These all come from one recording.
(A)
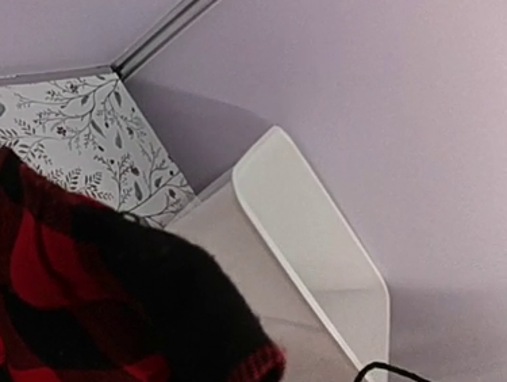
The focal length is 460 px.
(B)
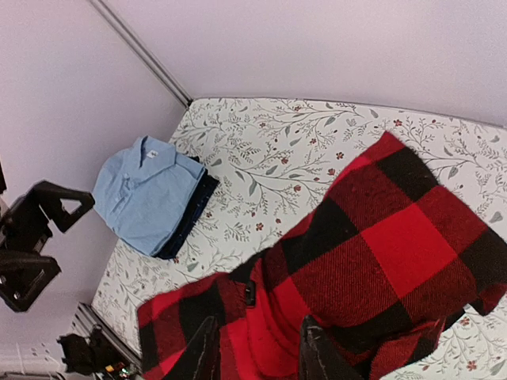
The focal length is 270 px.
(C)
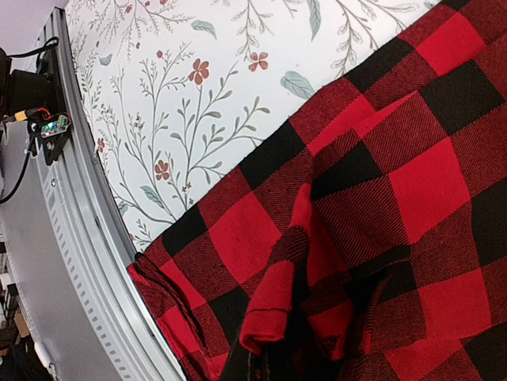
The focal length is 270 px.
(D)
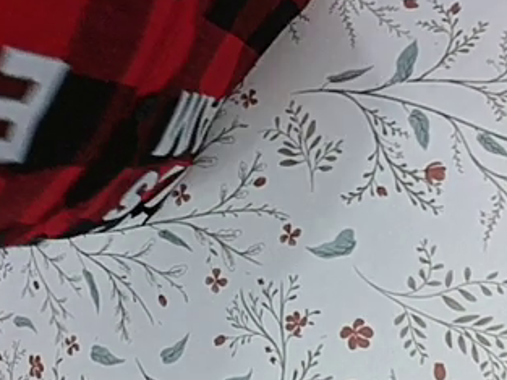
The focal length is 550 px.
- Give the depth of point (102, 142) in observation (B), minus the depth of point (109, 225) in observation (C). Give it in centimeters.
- 41.7 cm
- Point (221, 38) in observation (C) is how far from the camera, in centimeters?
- 16.8 cm
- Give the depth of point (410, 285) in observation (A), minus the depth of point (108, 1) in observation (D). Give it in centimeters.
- 58.0 cm
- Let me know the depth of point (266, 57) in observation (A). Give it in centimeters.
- 70.9 cm
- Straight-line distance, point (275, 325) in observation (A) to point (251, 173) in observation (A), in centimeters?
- 26.9 cm
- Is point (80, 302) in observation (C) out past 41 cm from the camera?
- no
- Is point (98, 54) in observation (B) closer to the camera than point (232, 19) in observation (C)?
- no
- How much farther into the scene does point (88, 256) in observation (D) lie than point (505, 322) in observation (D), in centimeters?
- 14.3 cm
